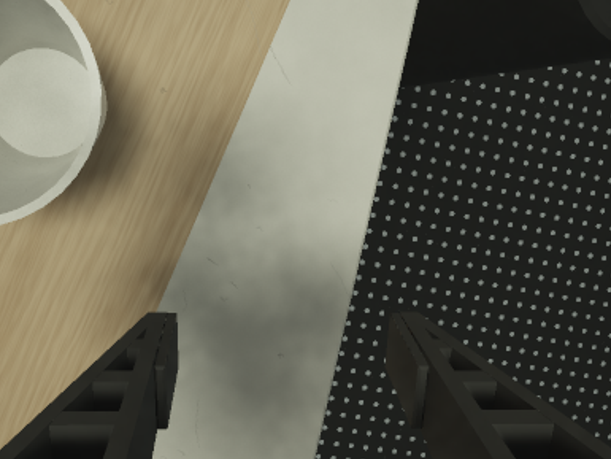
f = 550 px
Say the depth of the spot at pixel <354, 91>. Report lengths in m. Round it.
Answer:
About 0.28 meters from the camera.
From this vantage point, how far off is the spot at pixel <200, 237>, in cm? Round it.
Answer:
27 centimeters.
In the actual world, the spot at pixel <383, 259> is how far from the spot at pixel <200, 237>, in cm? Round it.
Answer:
Approximately 103 centimeters.
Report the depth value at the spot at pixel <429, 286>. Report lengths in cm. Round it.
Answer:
Close to 131 centimeters.
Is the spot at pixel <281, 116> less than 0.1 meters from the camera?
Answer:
no
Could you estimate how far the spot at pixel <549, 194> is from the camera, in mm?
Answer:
About 1327 millimeters from the camera.
